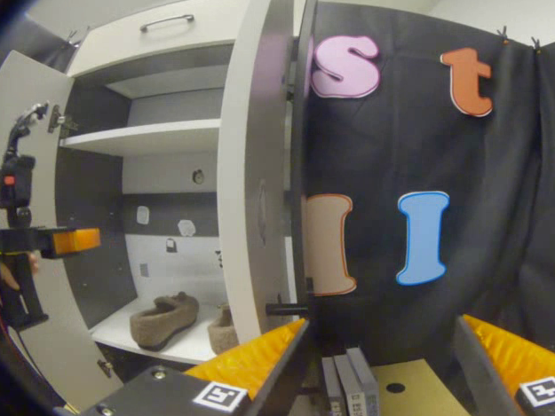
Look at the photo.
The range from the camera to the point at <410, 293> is 70.0 centimetres.
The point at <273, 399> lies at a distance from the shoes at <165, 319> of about 55.5 centimetres.
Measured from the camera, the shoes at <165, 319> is 54.5 centimetres away.
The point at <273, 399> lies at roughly 8.5 centimetres from the camera.
